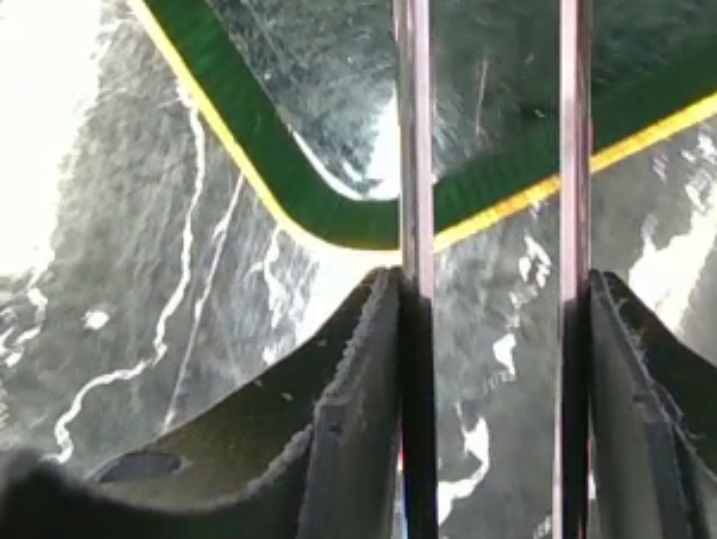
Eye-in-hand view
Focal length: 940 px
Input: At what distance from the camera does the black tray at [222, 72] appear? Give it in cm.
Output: 24.6 centimetres
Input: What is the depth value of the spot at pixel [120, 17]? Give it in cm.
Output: 25.5 centimetres
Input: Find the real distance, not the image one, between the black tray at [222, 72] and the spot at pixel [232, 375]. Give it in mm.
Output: 101 millimetres
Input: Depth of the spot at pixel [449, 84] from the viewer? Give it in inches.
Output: 9.9 inches
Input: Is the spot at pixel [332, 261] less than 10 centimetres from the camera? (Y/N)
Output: N
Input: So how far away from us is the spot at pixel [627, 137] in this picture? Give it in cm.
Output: 23.6 centimetres
